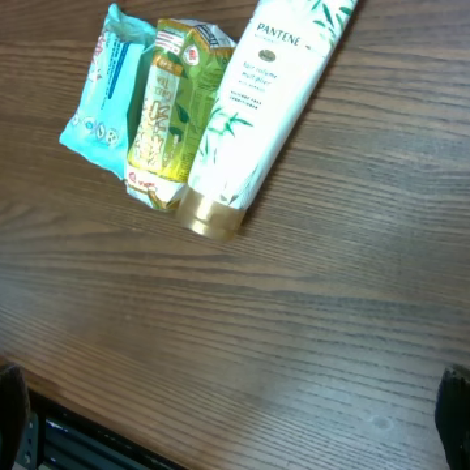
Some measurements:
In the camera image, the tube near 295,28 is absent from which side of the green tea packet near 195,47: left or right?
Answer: Left
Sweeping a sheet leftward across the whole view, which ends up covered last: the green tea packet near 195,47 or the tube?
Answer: The green tea packet
